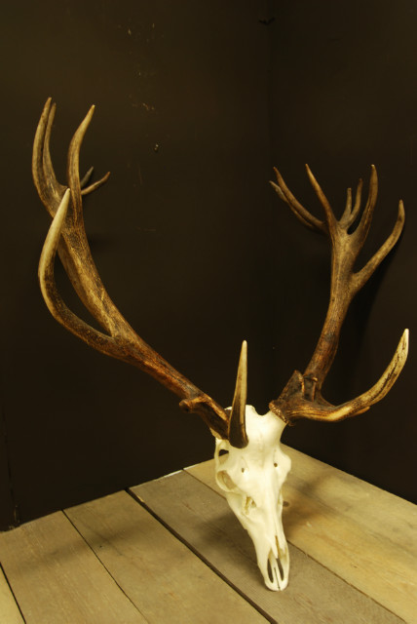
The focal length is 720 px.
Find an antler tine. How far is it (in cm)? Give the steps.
Position in the image: (56, 295)
Opposite edges: (59, 204), (102, 352)
Size in pixels = √((102 - 59)² + (352 - 204)²) = 154 px
True size ≈ 30.2 cm
Distance = focal length · true size / size in pixels = 720 · 30.2 / 154 = 141.2 cm
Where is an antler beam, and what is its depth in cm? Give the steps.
Position in the image: (340, 301)
Opposite edges: (328, 418), (371, 167)
Size in pixels = √((371 - 328)² + (418 - 167)²) = 255 px
True size ≈ 61.8 cm
Distance = focal length · true size / size in pixels = 720 · 61.8 / 255 = 174.5 cm
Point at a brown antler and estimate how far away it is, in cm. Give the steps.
Position in the image: (96, 292)
Opposite edges: (35, 136), (234, 444)
Size in pixels = √((234 - 35)² + (444 - 136)²) = 367 px
True size ≈ 77.6 cm
Distance = focal length · true size / size in pixels = 720 · 77.6 / 367 = 152.2 cm
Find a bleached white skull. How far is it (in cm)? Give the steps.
Position in the image: (259, 491)
Opposite edges: (247, 406), (273, 589)
Size in pixels = √((273 - 247)² + (589 - 406)²) = 185 px
True size ≈ 39.3 cm
Distance = focal length · true size / size in pixels = 720 · 39.3 / 185 = 153.0 cm
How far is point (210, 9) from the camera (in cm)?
206.7
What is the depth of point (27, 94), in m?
1.77
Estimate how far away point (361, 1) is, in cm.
186.0
